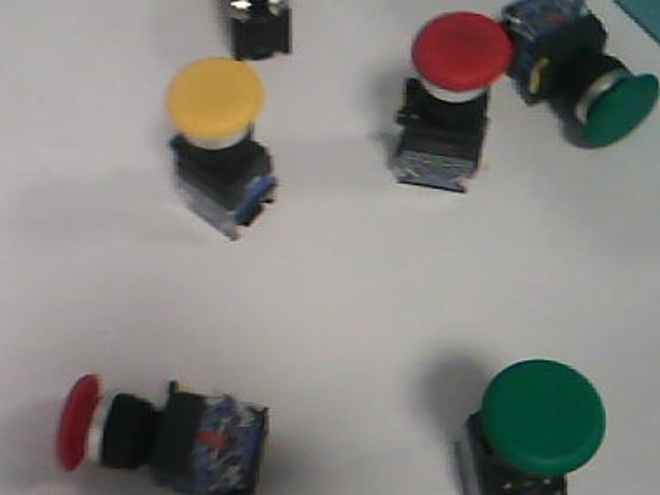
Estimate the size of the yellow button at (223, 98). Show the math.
Real size: about 3.6 cm
Opposite edges: (167, 98), (261, 98)
Apparent size = 261 - 167 = 94 px
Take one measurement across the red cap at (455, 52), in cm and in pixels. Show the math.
Real size: about 3.8 cm
Opposite edges: (412, 52), (512, 52)
Apparent size = 512 - 412 = 100 px
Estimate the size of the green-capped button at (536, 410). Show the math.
Real size: about 3.8 cm
Opposite edges: (499, 373), (587, 461)
Apparent size = sqrt((587 - 499)^2 + (461 - 373)^2) = 124 px
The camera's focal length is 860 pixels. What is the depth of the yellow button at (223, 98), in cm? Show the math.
Depth = focal length * real size / apparent size = 860 * 3.6 / 94 = 32.9 cm
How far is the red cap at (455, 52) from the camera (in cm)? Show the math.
Depth = focal length * real size / apparent size = 860 * 3.8 / 100 = 32.7 cm
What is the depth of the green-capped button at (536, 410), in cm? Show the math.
Depth = focal length * real size / apparent size = 860 * 3.8 / 124 = 26.4 cm
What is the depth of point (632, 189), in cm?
38.9
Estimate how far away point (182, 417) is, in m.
0.324
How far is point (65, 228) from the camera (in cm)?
39.5
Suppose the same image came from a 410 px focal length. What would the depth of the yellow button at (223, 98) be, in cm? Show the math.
Depth = focal length * real size / apparent size = 410 * 3.6 / 94 = 15.7 cm
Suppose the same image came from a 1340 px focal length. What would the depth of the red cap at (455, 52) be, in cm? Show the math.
Depth = focal length * real size / apparent size = 1340 * 3.8 / 100 = 50.9 cm
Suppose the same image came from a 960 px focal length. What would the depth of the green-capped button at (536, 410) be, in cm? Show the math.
Depth = focal length * real size / apparent size = 960 * 3.8 / 124 = 29.4 cm
